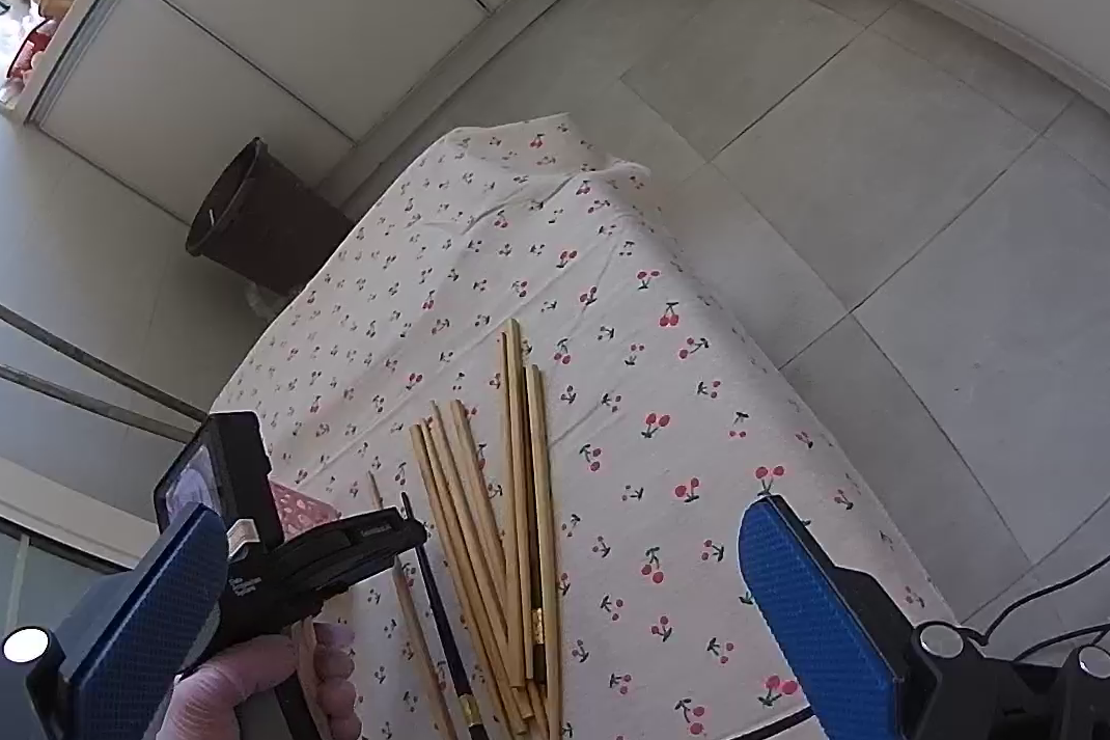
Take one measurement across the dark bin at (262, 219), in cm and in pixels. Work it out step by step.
Actual span ~ 21.4 cm
Edges: (230, 268), (303, 183)
Apparent span = sqrt((303 - 230)**2 + (268 - 183)**2) = 112 px
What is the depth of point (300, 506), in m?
0.465
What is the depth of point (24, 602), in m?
0.499
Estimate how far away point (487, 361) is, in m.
0.452
